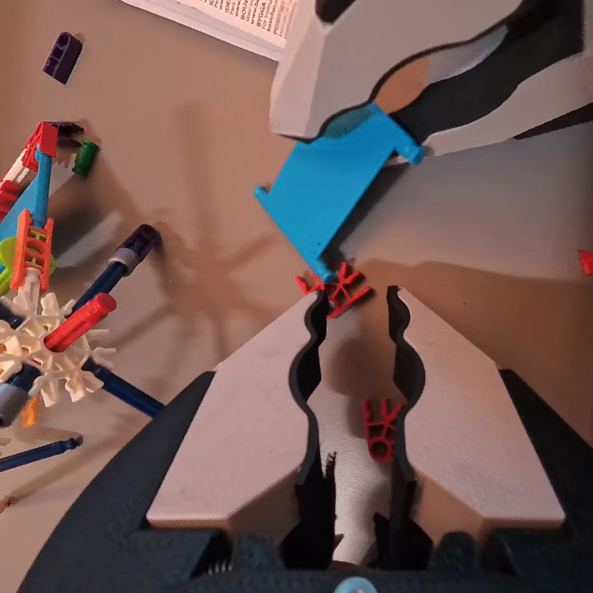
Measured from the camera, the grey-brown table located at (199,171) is 19.8 cm away.
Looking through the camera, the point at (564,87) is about 9.5 cm away.
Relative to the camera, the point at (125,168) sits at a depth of 21.7 cm.
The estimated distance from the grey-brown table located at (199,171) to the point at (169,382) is 9.9 cm.
